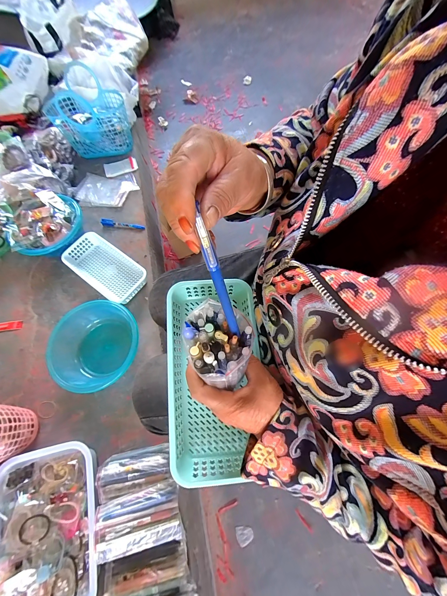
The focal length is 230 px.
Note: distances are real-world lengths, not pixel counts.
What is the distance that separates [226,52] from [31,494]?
2314 mm

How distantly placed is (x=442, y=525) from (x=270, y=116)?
1558mm

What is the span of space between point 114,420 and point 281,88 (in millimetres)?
1745

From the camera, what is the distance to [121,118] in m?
0.876

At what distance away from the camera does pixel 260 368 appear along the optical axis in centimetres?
27.1

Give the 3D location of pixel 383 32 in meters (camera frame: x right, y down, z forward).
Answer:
(0.115, -0.191, 0.168)

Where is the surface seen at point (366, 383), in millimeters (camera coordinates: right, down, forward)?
(98, 59, 161)

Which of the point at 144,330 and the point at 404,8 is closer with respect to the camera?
the point at 404,8

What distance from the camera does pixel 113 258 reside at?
768 mm

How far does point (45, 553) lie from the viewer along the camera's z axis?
17.45 inches

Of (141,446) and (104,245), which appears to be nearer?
(141,446)

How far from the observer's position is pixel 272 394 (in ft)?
0.826

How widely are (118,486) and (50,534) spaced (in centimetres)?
13.9

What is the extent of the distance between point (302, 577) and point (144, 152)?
156.9 centimetres

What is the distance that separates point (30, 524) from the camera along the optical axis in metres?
0.459

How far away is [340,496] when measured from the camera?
227 mm

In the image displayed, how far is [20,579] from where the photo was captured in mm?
428

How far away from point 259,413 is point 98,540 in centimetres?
42.9

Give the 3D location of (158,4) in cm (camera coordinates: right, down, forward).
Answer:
(-44.2, -198.2, 158.1)

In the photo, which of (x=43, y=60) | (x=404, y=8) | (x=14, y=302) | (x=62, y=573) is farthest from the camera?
(x=43, y=60)

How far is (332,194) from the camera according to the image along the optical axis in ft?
0.486

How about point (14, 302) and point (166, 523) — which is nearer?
point (166, 523)

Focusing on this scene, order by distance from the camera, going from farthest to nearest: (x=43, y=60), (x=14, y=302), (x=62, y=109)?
(x=43, y=60) → (x=62, y=109) → (x=14, y=302)
